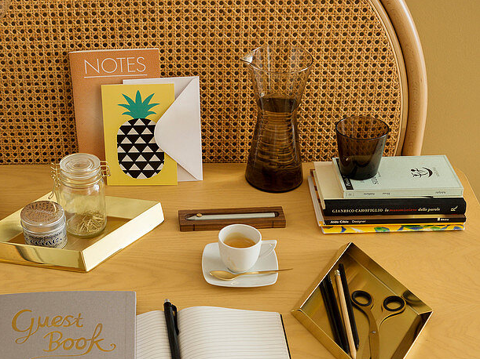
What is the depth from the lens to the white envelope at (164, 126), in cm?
119.3
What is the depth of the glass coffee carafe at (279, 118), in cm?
116.6
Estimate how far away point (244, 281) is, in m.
1.02
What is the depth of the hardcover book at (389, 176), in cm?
110.6
